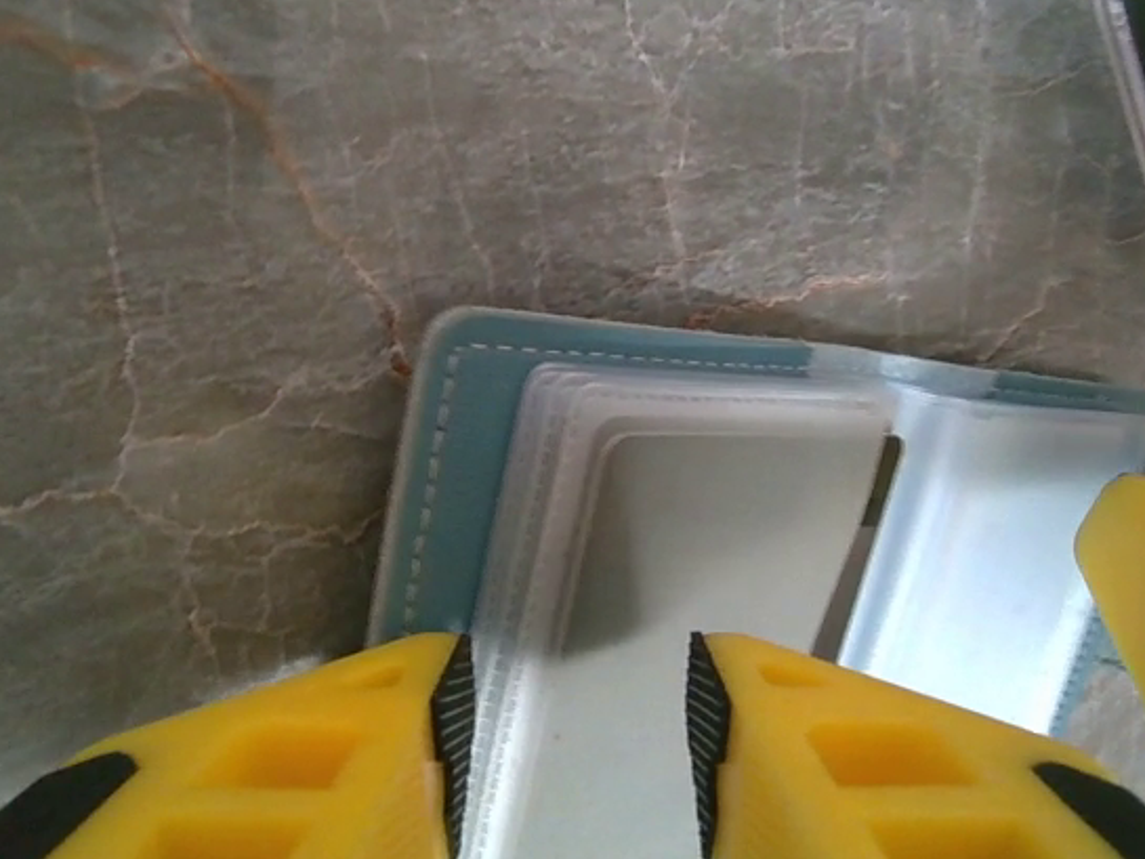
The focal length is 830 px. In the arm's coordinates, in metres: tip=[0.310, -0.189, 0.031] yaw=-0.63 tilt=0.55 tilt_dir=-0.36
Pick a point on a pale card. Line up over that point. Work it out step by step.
Pale card: pixel (738, 532)
Going straight down, the gripper lands at: (568, 657)
Error right in the picture ≈ 0.024 m
Error up in the picture ≈ 0.009 m
Picture right, in the arm's axes = (cos(yaw), sin(yaw)) = (cos(-0.63), sin(-0.63)) = (0.808, -0.589)
Picture up, in the arm's axes = (-sin(yaw), cos(yaw)) = (0.589, 0.808)
Move = error right * picture right + error up * picture up = 0.024 * (0.808, -0.589) + 0.009 * (0.589, 0.808) = (0.025, -0.007) m
New position = tip + move = (0.310, -0.189) + (0.025, -0.007) = (0.335, -0.196) m
Length of the move = sqrt(0.025^2 + (-0.007)^2) = 0.026 m
Lined up before moving (within 0.02 m)? 0.026 >= 0.02, so no
